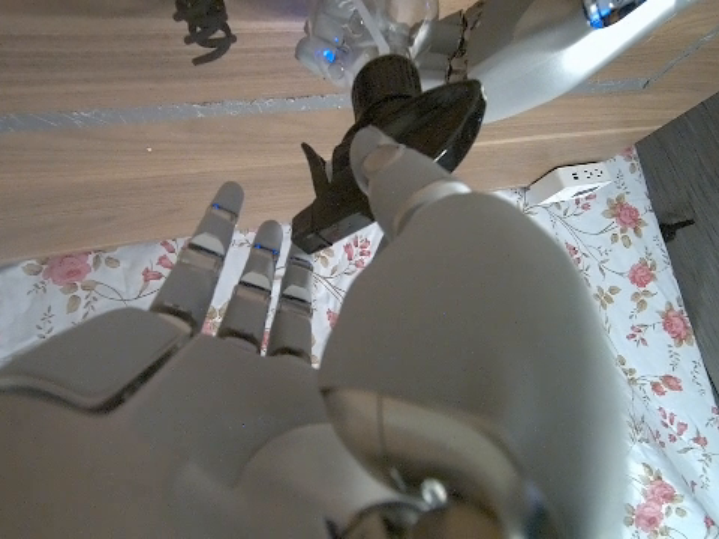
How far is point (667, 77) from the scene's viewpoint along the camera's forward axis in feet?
1.732

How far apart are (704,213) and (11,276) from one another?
2.245m

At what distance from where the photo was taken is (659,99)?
59.0 cm

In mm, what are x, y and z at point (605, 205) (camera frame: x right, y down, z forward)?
(559, -133, 839)

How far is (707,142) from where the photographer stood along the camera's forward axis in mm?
1550

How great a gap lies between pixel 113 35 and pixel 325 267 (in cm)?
41.8

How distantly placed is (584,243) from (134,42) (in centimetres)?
88.9

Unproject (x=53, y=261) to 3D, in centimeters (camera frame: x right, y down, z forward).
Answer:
(-45.9, -1.2, 45.1)

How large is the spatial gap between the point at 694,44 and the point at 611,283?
46.2 centimetres

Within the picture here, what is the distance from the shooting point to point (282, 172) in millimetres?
436

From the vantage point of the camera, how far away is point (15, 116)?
24.1cm

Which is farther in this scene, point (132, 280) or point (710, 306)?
point (710, 306)

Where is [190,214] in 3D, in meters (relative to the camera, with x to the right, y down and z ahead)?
(-0.243, -0.072, 0.455)

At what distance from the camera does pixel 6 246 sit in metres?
0.384

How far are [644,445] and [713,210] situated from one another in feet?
4.386

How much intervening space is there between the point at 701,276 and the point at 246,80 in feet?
6.649

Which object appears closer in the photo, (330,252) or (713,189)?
(330,252)

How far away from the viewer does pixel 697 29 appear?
0.443 metres

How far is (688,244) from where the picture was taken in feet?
5.301

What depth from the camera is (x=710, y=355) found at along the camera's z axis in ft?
5.238

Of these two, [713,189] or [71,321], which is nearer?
[71,321]

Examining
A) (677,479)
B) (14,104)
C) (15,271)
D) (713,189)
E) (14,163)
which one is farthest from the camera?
(713,189)

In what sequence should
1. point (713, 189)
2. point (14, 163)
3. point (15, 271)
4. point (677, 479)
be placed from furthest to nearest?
1. point (713, 189)
2. point (677, 479)
3. point (15, 271)
4. point (14, 163)
